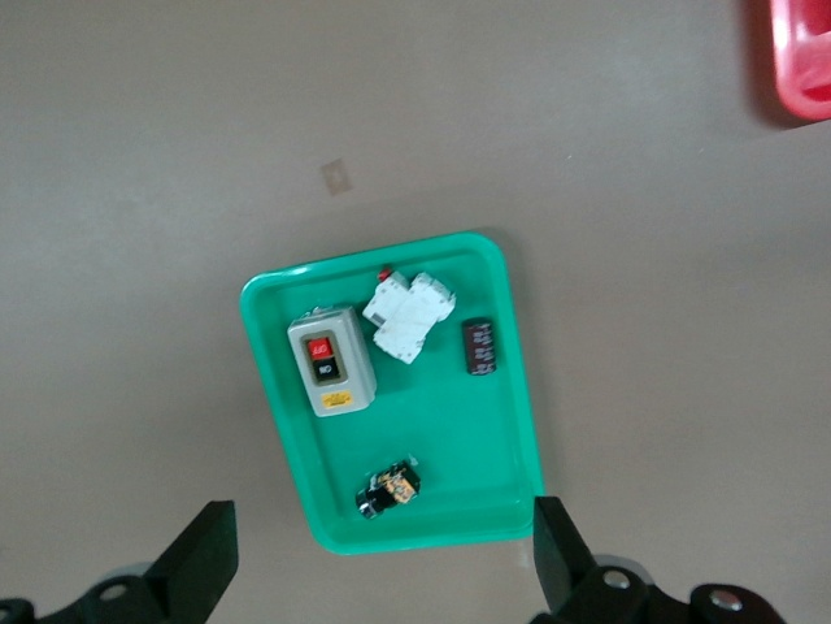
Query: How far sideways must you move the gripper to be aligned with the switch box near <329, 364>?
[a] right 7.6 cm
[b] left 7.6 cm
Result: b
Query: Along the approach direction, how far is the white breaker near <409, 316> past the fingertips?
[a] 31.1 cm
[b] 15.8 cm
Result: a
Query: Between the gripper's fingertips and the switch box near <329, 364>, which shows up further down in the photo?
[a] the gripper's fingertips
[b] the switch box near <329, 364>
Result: a
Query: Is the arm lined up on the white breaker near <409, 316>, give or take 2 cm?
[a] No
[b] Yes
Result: a
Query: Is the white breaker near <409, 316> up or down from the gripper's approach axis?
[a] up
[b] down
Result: a
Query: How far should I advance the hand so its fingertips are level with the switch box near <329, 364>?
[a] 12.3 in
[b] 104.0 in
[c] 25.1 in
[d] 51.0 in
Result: a
